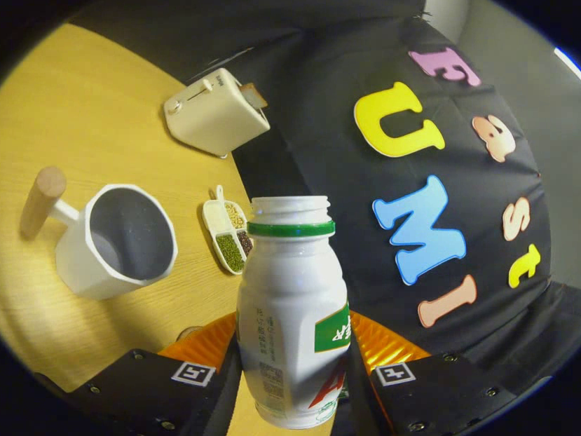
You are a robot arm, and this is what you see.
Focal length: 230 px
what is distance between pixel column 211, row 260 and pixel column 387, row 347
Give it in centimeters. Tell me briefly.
32.2 cm

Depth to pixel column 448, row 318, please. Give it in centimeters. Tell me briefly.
Looks like 67.1 cm.

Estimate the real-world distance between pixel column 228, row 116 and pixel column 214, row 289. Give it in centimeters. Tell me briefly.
36.1 cm

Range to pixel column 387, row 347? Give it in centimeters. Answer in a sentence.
Pixel column 387, row 347 sits about 8.7 cm away.

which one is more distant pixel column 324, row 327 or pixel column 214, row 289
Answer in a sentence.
The farther one is pixel column 214, row 289.

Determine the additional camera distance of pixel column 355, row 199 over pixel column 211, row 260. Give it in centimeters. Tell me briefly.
About 36.4 cm.

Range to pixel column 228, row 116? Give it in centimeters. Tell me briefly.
About 40.1 cm from the camera.

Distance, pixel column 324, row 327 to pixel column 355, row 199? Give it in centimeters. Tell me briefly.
About 67.3 cm.

